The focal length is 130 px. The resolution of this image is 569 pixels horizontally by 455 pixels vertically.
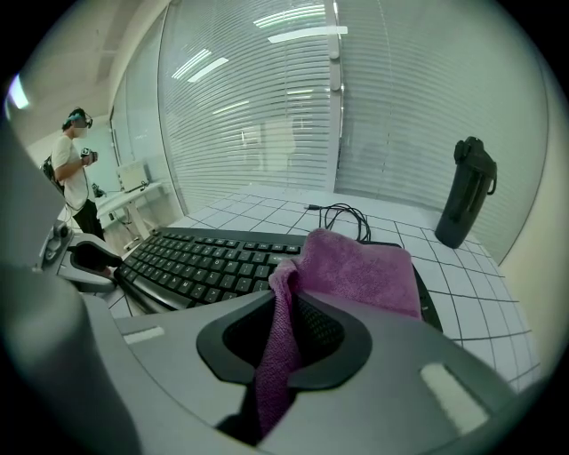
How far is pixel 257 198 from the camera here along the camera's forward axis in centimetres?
39.9

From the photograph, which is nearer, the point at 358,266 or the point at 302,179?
the point at 358,266

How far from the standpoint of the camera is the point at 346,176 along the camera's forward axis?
420mm

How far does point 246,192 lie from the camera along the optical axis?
457mm

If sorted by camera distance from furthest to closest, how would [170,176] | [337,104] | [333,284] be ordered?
[170,176], [337,104], [333,284]

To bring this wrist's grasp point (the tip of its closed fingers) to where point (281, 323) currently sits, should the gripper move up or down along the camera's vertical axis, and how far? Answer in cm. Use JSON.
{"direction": "down", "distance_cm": 2.4}

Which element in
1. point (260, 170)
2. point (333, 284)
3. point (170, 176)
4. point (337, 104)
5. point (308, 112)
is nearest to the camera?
point (333, 284)

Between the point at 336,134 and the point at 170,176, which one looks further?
the point at 170,176

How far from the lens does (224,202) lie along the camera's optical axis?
1.269ft

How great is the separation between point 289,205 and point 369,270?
0.844 feet

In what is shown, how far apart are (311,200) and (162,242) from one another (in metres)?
0.36

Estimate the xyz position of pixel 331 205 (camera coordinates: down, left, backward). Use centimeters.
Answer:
(-4.6, -11.0, -31.5)

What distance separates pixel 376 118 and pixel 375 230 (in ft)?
1.12

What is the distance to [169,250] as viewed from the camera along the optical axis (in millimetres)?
167

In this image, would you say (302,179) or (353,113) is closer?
(353,113)

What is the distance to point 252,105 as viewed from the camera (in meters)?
0.40

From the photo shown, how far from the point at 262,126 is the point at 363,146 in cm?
36.2

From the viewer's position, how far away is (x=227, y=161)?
57.9 cm

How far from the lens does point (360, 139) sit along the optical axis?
344 millimetres

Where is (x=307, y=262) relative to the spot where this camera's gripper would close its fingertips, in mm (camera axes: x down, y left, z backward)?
(-18, -27, -15)

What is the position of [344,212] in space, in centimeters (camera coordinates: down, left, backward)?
(-2.8, -13.7, -29.9)

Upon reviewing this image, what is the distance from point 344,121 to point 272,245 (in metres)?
0.43

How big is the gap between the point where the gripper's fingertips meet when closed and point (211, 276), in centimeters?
8.2

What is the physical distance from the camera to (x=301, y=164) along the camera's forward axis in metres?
0.46

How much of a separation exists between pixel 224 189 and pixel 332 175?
0.55 meters

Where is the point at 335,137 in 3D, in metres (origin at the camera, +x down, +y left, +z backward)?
(-0.267, -0.151, -0.355)

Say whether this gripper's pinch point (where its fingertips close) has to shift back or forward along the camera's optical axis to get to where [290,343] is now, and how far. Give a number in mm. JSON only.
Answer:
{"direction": "back", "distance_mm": 21}
